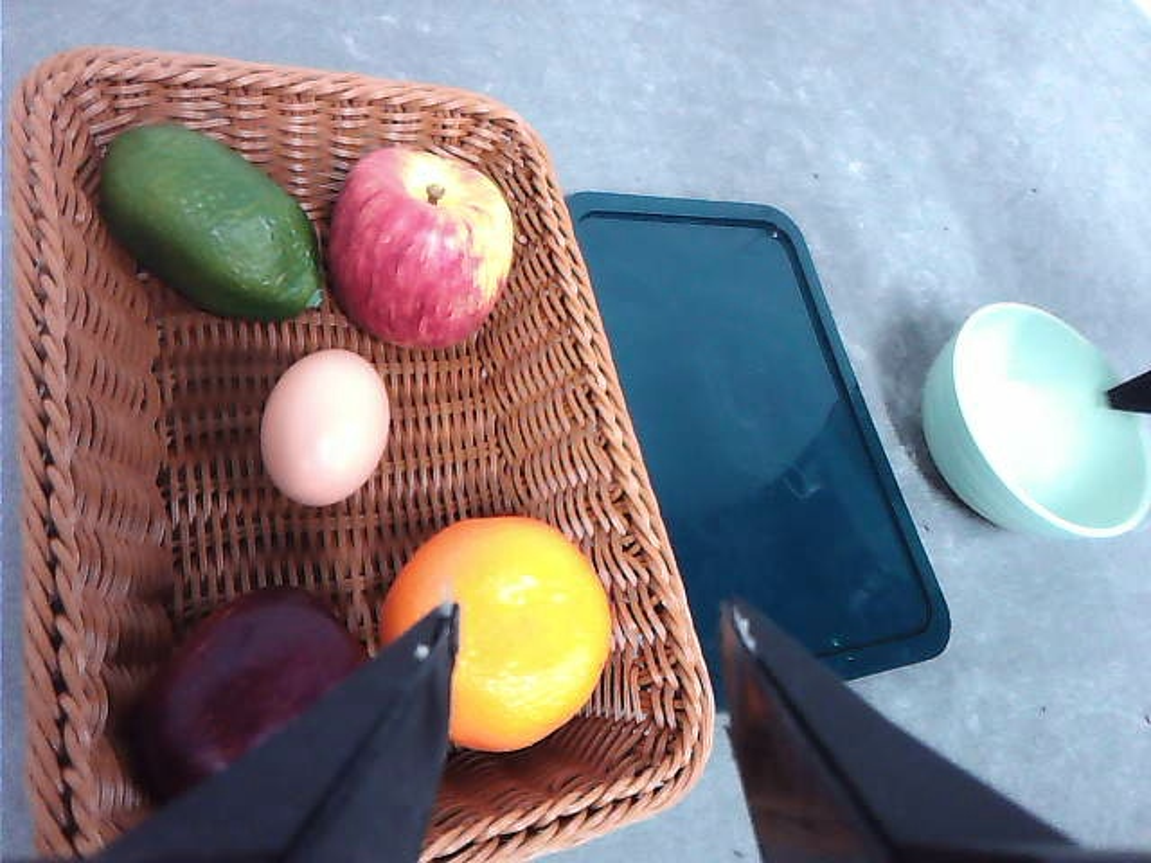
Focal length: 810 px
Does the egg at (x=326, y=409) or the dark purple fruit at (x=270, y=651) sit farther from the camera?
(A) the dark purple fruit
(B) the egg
(B)

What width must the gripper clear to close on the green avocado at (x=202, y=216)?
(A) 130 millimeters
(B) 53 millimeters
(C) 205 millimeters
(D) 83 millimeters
(B)

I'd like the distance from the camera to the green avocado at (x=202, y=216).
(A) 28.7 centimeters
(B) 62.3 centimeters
(A)

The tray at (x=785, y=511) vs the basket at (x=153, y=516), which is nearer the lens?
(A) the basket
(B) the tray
(A)

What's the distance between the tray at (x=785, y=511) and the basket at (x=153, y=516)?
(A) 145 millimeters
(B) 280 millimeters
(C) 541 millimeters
(B)

